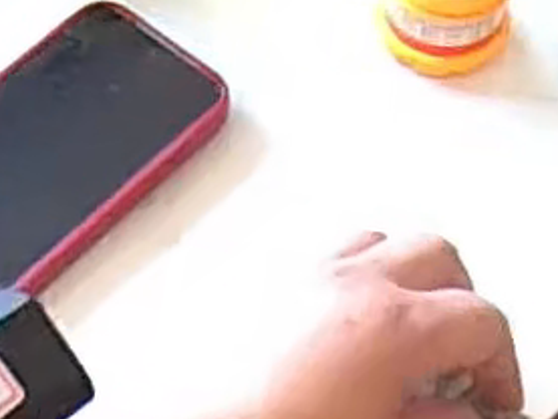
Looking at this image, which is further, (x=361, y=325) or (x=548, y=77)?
(x=548, y=77)

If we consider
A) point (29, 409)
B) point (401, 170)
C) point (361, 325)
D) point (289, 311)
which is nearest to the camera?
point (29, 409)

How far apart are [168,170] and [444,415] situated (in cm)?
13.3

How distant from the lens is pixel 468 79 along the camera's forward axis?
506 millimetres

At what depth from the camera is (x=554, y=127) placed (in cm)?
49.5

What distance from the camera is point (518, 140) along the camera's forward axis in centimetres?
49.4

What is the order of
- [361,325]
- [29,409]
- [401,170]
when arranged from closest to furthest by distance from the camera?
[29,409] → [361,325] → [401,170]

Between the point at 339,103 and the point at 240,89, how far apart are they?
3.9cm

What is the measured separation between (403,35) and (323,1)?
1.67 inches

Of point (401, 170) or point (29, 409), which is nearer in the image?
point (29, 409)

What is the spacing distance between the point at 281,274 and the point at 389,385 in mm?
95

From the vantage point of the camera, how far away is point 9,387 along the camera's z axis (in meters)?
0.295

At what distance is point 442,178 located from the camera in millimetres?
486

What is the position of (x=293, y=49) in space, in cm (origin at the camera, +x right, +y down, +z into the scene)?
(0.6, -6.4, 50.9)

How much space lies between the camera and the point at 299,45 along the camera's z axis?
20.08 inches

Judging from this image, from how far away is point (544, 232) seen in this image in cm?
47.0

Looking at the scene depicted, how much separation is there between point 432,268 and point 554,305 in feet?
0.224

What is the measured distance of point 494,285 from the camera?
0.458 metres

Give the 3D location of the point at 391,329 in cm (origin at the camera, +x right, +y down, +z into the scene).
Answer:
(3.1, 3.4, 36.7)

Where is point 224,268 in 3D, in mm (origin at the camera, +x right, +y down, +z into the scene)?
(-19, 21, 449)

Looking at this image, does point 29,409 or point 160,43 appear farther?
point 160,43

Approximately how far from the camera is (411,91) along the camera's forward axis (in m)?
0.505
